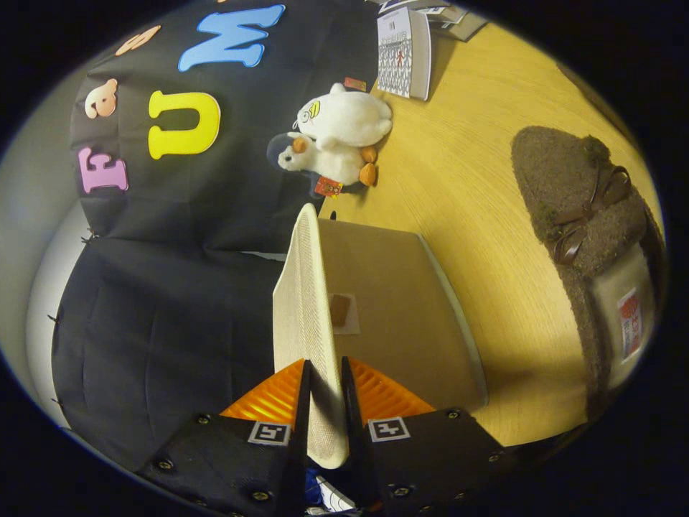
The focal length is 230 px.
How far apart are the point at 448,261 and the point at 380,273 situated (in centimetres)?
11.8

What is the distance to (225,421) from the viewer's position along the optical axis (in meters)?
0.061

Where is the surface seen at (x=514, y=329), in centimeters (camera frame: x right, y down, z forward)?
(17.4, 7.8, 18.1)

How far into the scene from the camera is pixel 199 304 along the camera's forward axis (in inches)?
32.71

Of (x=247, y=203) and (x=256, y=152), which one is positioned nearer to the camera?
(x=256, y=152)

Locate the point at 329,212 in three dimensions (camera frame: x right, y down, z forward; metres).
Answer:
(-0.047, -0.177, 0.768)

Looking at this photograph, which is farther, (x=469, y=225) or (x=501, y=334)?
(x=469, y=225)

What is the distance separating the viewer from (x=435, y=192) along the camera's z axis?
31.2cm

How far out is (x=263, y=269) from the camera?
1061mm

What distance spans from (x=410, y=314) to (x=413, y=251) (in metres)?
0.104

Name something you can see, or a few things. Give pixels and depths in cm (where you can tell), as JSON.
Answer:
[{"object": "lid", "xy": [306, 301]}, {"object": "bench", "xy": [467, 179], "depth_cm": 25.2}]

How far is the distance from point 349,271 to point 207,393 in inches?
32.55

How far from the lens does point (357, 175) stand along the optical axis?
45.2cm

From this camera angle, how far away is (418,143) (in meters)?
0.334

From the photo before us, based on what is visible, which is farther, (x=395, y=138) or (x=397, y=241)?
(x=395, y=138)

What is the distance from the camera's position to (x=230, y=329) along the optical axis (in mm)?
823

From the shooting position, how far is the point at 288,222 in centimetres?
100.6

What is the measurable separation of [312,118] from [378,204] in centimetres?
24.6
